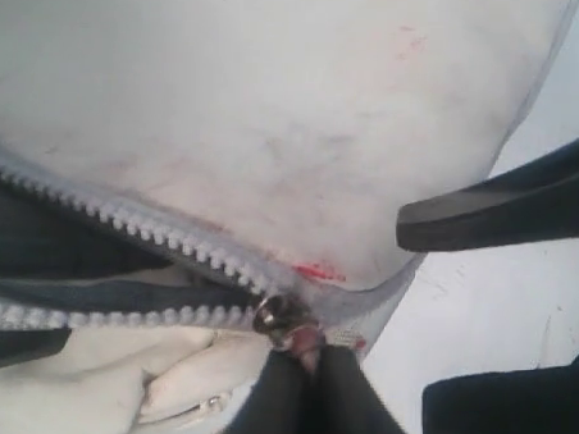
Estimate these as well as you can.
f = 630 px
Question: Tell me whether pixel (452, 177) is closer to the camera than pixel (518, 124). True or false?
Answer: True.

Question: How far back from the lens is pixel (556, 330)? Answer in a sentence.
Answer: The camera is 0.511m from pixel (556, 330).

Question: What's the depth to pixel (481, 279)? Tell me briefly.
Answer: 0.450m from the camera.

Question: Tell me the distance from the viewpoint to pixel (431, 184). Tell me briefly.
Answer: Roughly 0.374m.

